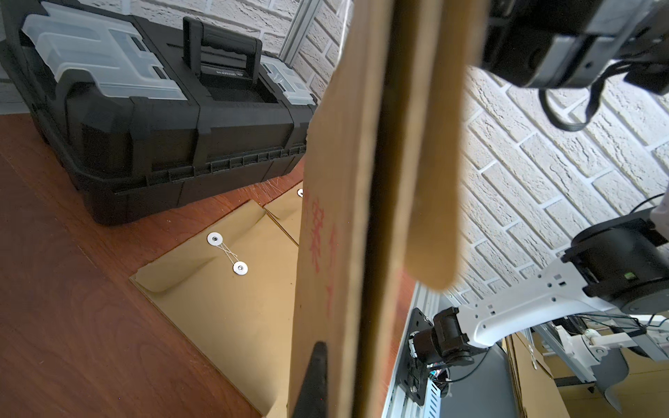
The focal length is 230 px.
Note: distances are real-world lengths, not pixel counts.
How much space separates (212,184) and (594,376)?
1.656m

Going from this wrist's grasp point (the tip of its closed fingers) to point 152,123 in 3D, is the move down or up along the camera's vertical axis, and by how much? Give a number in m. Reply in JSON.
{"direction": "up", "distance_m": 0.142}

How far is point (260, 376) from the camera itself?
13.03 inches

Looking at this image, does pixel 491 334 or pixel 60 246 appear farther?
pixel 491 334

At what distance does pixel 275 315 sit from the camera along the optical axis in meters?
0.389

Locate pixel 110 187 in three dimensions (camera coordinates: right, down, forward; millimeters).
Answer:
(-242, -30, 259)

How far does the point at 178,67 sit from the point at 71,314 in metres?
0.300

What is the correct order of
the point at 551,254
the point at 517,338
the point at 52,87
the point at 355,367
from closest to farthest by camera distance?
1. the point at 355,367
2. the point at 52,87
3. the point at 551,254
4. the point at 517,338

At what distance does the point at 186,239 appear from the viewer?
37.4 centimetres

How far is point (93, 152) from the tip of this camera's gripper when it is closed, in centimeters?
29.5

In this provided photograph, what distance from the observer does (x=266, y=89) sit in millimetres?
412

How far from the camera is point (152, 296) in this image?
308mm

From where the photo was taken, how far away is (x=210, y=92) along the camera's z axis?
0.334 meters

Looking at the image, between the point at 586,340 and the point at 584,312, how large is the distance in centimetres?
111.1

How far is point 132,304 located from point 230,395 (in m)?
0.165

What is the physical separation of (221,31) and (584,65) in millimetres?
385

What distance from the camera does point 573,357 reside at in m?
1.021

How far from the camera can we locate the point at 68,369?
238 mm

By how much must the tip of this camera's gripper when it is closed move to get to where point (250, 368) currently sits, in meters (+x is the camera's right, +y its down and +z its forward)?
(-0.110, 0.149, 0.233)

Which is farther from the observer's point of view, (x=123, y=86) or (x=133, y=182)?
(x=133, y=182)

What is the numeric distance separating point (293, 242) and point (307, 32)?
1.877 feet

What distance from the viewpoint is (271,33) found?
2.051 feet

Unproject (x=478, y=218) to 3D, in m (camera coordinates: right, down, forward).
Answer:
(0.417, 0.008, 0.656)

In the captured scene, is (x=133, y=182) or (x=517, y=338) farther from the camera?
(x=517, y=338)

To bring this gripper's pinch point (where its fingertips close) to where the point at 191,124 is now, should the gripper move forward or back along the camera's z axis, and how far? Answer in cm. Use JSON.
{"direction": "forward", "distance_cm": 18.6}

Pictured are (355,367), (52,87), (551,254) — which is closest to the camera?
(355,367)

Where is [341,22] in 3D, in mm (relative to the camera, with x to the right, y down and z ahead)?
(33, -481, 623)
